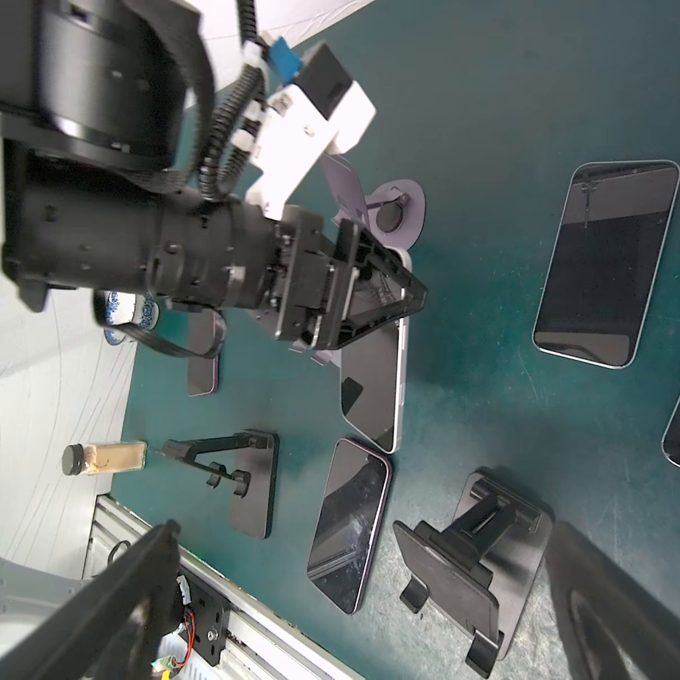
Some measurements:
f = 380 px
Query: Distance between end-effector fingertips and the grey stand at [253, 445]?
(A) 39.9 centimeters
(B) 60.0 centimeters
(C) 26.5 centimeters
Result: (A)
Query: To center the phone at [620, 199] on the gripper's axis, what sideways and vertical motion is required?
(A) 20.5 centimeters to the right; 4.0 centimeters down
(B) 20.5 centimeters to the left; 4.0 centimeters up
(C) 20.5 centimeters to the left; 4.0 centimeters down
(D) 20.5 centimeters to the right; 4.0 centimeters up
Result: (D)
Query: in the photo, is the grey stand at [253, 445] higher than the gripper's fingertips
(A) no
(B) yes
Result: (B)
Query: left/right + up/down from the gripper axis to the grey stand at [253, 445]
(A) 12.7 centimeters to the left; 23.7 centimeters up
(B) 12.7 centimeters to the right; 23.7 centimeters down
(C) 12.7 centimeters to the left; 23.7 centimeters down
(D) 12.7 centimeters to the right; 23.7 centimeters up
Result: (C)
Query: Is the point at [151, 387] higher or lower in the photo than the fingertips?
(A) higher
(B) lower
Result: (A)
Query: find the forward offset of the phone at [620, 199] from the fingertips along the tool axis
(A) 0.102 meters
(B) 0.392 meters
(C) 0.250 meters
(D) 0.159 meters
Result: (C)
